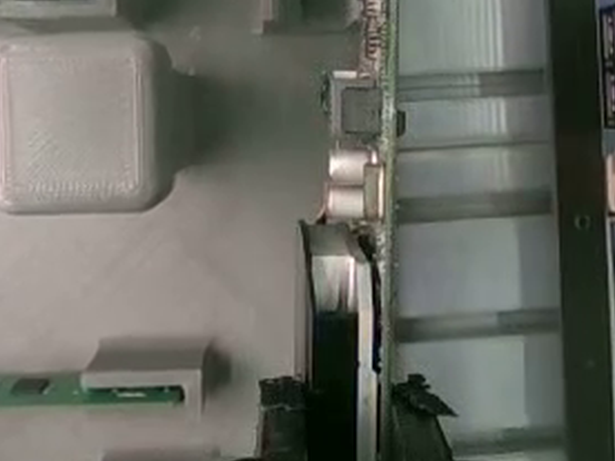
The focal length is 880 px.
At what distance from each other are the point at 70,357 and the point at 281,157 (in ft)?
0.307

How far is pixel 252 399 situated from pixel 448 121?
0.364ft

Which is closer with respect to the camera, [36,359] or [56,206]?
[56,206]

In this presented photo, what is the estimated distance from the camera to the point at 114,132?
139 millimetres

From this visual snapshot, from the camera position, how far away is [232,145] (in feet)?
0.921

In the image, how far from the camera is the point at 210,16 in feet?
0.902

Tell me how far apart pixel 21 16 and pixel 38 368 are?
0.114 m

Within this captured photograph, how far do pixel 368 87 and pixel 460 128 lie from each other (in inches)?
5.74

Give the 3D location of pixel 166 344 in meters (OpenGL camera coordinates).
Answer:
(-0.046, -0.036, -0.288)

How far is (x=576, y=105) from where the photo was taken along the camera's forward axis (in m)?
0.270

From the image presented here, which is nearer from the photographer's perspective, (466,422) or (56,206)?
(56,206)

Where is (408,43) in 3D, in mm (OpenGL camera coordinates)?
(33, 62, -284)

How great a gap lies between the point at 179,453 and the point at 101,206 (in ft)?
0.544

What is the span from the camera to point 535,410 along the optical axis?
11.79 inches

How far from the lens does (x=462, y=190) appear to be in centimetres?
29.1

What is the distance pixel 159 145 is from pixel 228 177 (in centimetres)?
13.9

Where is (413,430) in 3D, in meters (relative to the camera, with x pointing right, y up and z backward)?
(0.016, -0.029, -0.133)

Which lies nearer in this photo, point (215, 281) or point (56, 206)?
point (56, 206)

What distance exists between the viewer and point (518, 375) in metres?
0.298

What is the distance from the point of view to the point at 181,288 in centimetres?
28.6

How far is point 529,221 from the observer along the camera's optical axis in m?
0.292
